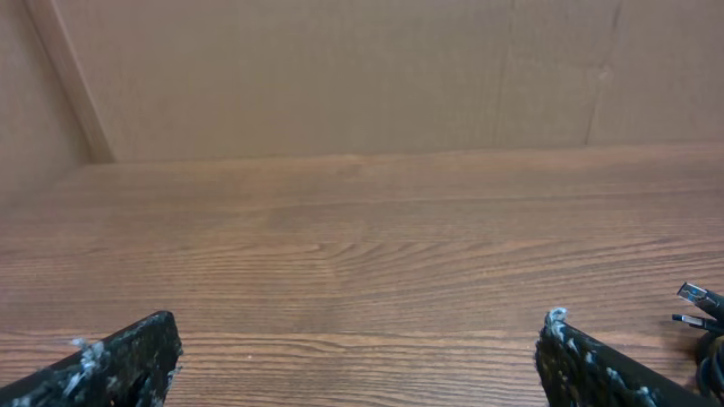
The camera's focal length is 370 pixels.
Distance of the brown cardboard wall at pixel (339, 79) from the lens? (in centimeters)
57.0

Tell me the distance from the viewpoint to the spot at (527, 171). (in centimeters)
52.8

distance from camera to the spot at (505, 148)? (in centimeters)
60.1

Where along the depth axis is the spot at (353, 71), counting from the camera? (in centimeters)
56.4

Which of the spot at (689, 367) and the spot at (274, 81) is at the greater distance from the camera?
spot at (274, 81)

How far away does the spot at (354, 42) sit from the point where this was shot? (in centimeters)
54.3

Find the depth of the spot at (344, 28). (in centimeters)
53.5

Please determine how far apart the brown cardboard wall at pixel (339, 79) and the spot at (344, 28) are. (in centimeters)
7.3

